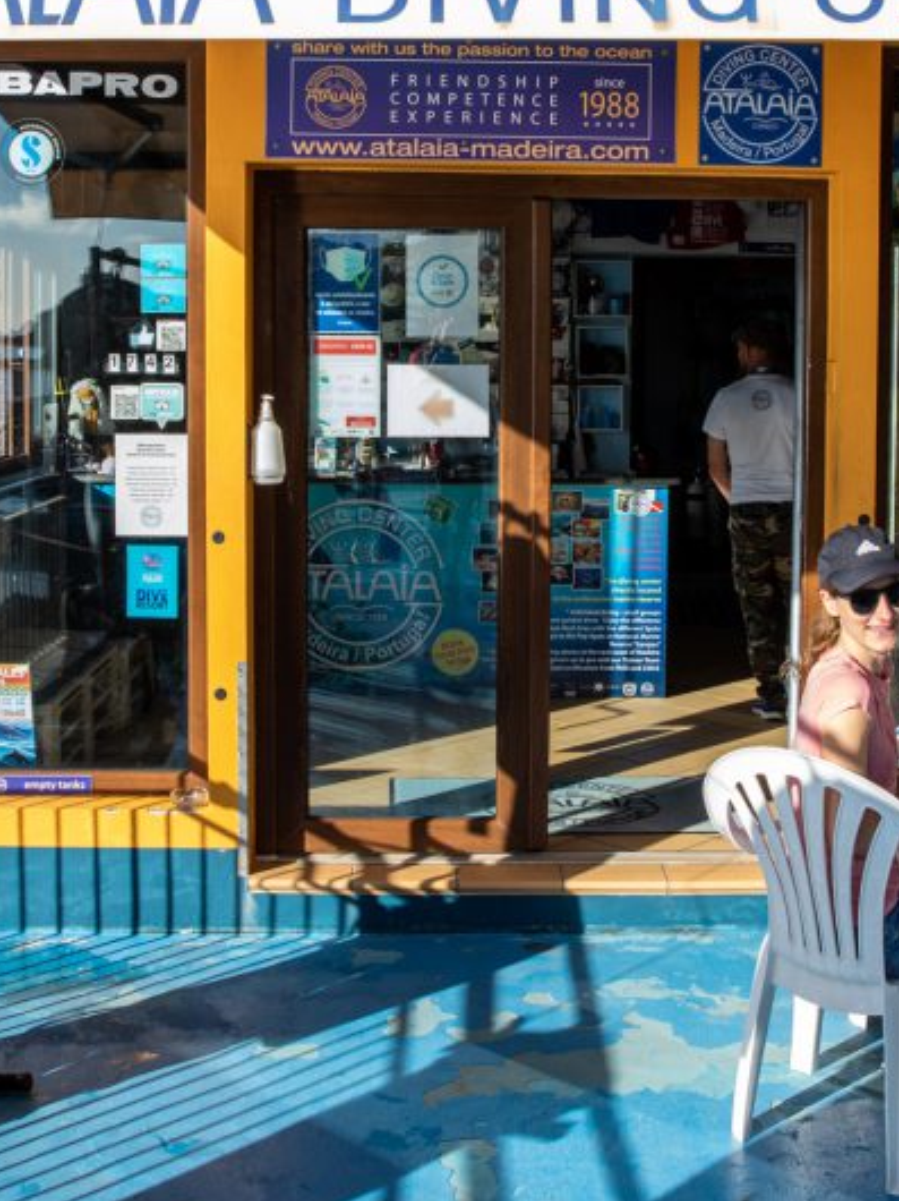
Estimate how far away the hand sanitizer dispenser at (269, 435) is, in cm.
526.6
